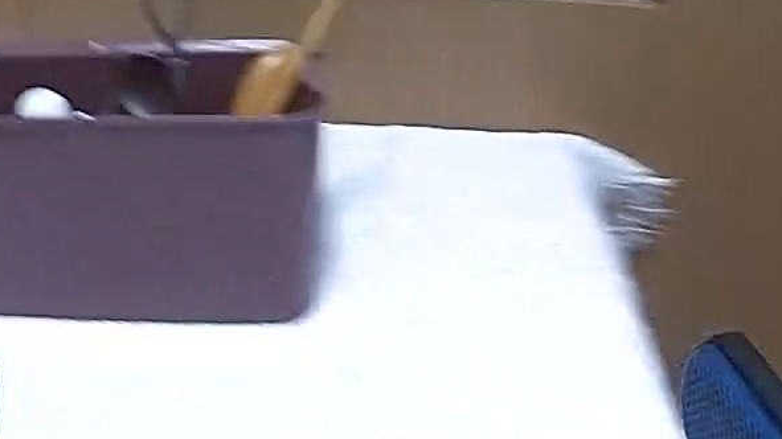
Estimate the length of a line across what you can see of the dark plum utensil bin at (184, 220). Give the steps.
Physical size ≈ 12.9 cm
Opposite edges: (107, 319), (114, 46)
Size in the image = √((114 - 107)² + (319 - 46)²) = 273 px
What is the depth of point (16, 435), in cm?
28.5
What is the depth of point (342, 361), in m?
0.336
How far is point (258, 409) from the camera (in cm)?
30.8
